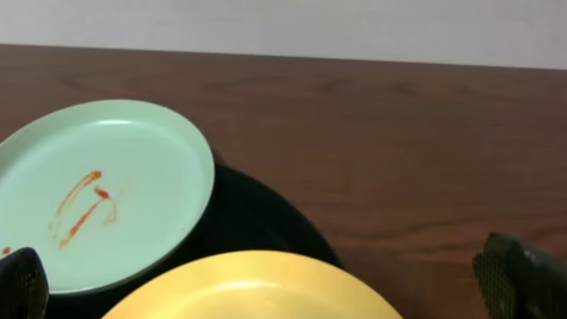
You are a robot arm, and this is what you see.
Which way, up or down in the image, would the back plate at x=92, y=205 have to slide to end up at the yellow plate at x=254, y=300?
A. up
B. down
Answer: B
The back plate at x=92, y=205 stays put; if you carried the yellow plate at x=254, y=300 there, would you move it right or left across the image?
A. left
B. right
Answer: A
